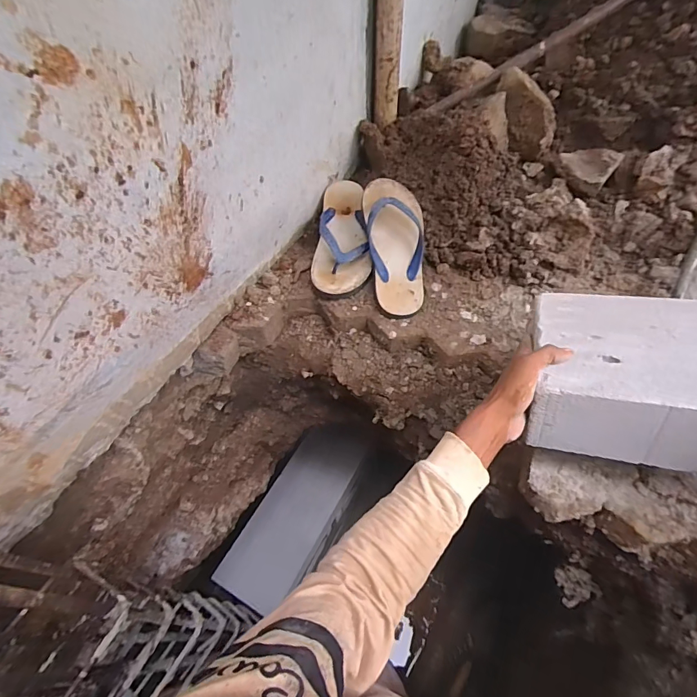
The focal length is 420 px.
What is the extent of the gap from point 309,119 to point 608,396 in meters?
0.60

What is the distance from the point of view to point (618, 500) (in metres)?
0.54

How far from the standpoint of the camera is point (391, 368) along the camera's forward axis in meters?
0.72

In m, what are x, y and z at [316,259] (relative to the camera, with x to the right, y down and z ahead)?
(-0.058, -0.161, 0.753)

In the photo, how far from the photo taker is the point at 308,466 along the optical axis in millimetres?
1258

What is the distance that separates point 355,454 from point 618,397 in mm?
909

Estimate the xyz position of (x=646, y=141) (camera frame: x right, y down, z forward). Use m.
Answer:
(0.638, -0.445, 0.897)

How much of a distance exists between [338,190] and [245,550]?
99.9 cm

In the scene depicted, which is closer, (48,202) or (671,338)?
(48,202)

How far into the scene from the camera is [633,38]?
89.1 centimetres

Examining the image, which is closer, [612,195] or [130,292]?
[130,292]

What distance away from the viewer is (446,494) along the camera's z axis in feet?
1.43

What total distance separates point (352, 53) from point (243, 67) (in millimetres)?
289

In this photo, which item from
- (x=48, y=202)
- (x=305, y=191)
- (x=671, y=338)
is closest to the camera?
(x=48, y=202)

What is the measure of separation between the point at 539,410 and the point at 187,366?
21.31 inches

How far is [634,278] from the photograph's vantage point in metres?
0.75

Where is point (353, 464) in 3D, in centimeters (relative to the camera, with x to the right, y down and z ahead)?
(1.6, 34.9, 126.3)

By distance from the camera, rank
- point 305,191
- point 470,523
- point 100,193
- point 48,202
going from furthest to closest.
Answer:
point 470,523 > point 305,191 > point 100,193 > point 48,202

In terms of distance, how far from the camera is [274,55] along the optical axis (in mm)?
570

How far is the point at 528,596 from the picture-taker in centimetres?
133.1

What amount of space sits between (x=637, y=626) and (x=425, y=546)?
470mm

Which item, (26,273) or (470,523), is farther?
(470,523)

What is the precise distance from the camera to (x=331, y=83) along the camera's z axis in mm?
707
